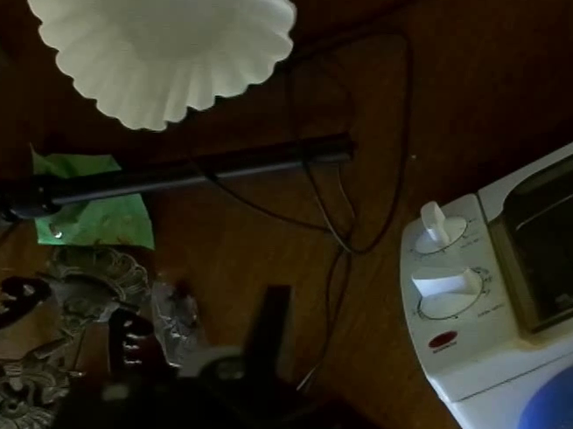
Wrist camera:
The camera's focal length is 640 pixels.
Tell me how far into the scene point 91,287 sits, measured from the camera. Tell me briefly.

Estimated at 52.3 cm.

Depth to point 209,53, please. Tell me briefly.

Looks like 45.0 cm.

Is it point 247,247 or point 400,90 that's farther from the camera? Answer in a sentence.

Point 247,247 is further away.

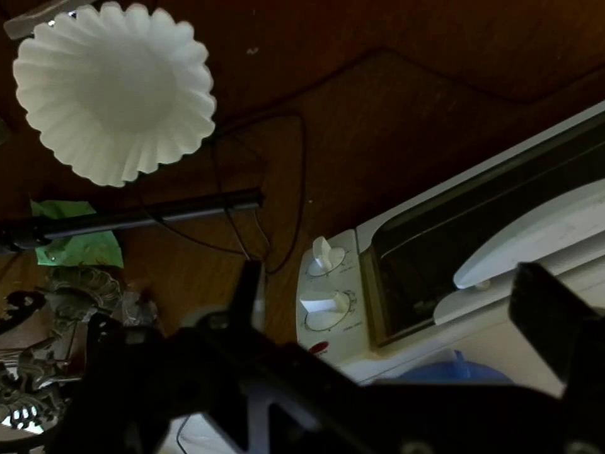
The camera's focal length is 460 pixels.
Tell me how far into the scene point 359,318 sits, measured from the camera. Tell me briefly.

Estimated at 34.1 cm.

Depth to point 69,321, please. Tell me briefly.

Looks like 48.6 cm.

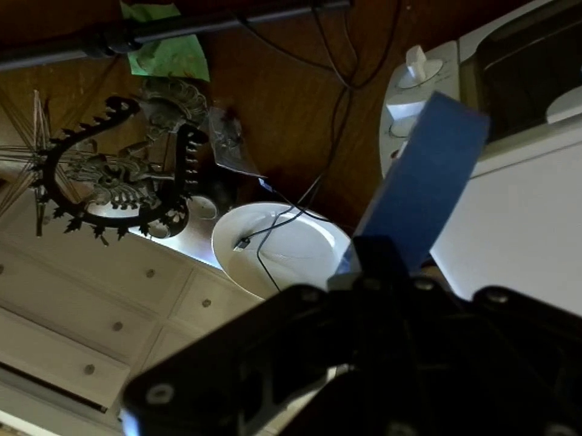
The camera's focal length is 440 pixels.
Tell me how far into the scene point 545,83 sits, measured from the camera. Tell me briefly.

Estimated at 35.3 cm.

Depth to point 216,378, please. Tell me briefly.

Looks like 8.9 cm.

